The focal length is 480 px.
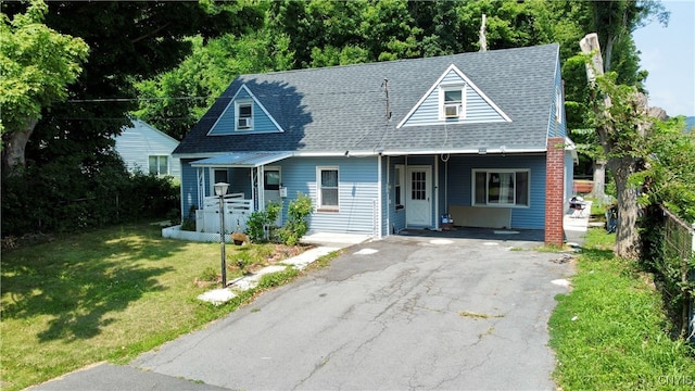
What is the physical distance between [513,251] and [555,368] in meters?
7.33

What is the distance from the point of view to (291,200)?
16.9 metres

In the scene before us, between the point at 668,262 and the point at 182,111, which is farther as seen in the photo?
the point at 182,111

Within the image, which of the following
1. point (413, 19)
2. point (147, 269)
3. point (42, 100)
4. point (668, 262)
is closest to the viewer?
point (668, 262)

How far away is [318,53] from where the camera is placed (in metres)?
33.8

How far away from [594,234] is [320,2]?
26.0 m

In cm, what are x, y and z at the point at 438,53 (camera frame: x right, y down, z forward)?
(602, -940, 3206)

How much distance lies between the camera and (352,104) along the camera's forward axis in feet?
59.6

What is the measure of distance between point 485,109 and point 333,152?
5007mm

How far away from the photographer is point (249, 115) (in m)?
18.9

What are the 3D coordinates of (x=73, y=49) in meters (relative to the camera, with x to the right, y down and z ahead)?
(-5.56, -2.96, 9.80)

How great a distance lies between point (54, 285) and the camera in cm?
1044

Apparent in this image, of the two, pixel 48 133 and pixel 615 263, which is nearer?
pixel 615 263

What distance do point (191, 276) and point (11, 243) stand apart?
7.51m

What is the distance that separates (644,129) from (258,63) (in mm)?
27810

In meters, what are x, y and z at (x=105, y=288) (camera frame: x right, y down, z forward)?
(-5.05, 1.94, 10.10)

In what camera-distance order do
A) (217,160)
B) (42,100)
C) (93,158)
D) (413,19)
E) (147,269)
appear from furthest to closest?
(413,19) → (93,158) → (217,160) → (147,269) → (42,100)

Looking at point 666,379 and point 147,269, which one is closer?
point 666,379

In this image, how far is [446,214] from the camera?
1773 centimetres

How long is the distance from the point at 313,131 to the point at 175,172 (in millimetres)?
19575

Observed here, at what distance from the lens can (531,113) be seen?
14.6 meters

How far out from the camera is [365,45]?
34250mm

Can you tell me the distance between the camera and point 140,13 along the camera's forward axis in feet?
52.9
